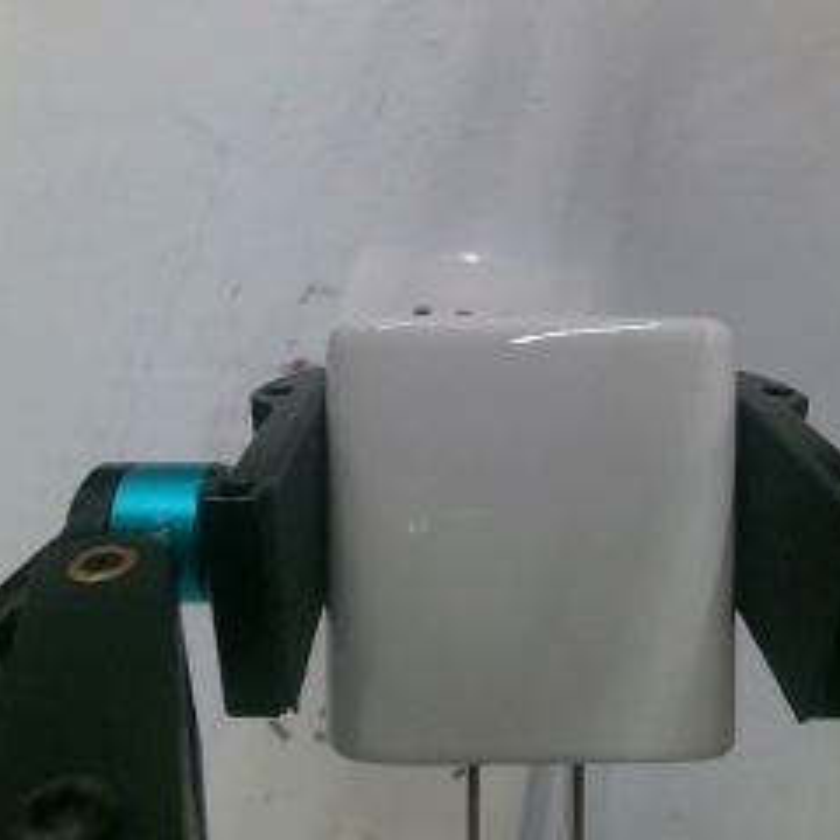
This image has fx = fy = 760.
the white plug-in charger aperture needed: 4.7 centimetres
